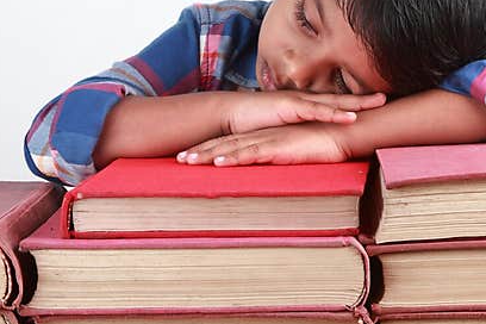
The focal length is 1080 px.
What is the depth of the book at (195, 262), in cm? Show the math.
Edges: (29, 257), (369, 260)
Real span ≈ 30.5 cm
Span in pixels = √((369 - 29)² + (260 - 257)²) = 340 px
Distance from the camera = focal length × real span / span in pixels = 1080 × 30.5 / 340 = 96.9 cm
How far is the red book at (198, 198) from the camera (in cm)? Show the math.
Edges: (65, 196), (363, 196)
Real span ≈ 27.1 cm
Span in pixels = 363 - 65 = 298 px
Distance from the camera = focal length × real span / span in pixels = 1080 × 27.1 / 298 = 98.2 cm
